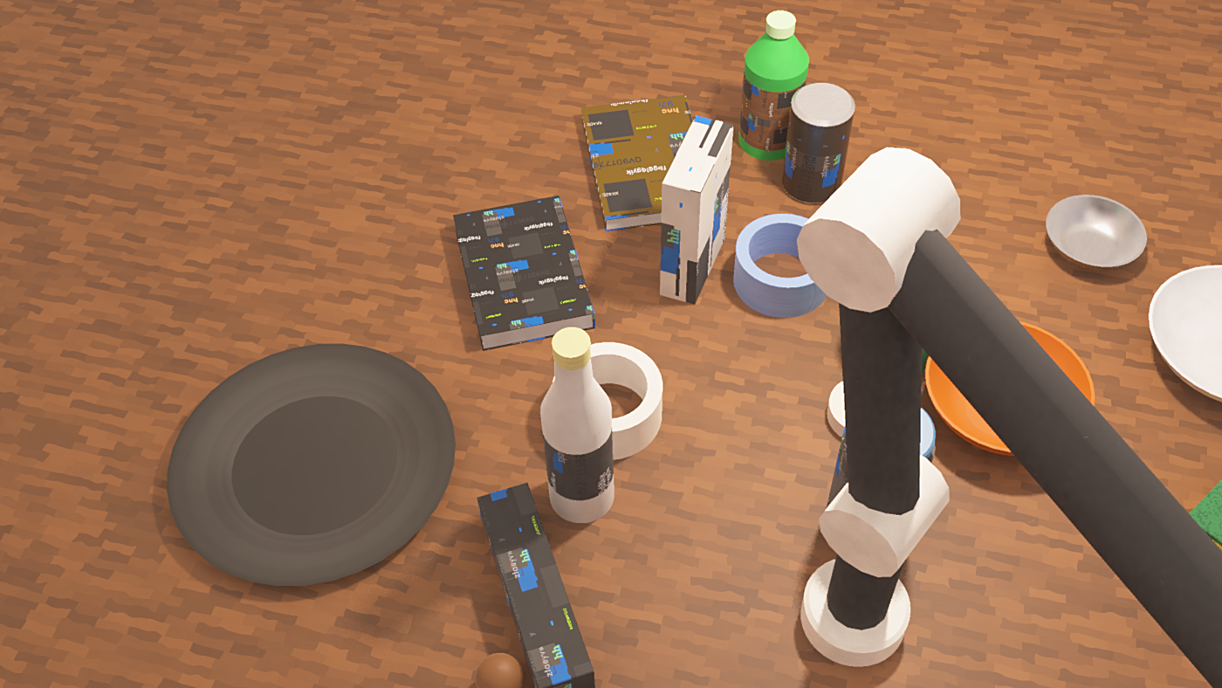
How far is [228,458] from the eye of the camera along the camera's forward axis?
1222 millimetres

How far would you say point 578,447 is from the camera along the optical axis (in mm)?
1079

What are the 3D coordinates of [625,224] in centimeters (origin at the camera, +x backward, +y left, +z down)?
(-139.9, -1.6, -12.9)

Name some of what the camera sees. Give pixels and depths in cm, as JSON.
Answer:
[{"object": "book", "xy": [523, 272], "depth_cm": 133.2}]

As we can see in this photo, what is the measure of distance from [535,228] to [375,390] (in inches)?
9.85

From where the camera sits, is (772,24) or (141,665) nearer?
(141,665)

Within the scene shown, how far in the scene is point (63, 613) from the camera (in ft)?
3.716

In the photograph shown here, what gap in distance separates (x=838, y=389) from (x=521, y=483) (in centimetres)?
31.7

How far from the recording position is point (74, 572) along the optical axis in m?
1.157

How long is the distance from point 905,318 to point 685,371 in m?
0.543

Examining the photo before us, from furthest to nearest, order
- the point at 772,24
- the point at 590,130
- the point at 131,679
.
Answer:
the point at 590,130 > the point at 772,24 > the point at 131,679

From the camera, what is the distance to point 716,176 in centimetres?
125.1

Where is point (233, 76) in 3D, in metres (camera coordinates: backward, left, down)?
(-1.568, 0.459, -0.326)

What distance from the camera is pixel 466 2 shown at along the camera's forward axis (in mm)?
1648

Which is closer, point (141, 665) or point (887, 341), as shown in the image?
point (887, 341)

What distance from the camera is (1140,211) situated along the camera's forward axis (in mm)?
1403

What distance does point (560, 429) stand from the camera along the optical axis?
1.067 meters

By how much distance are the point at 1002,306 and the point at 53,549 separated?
87.5 centimetres
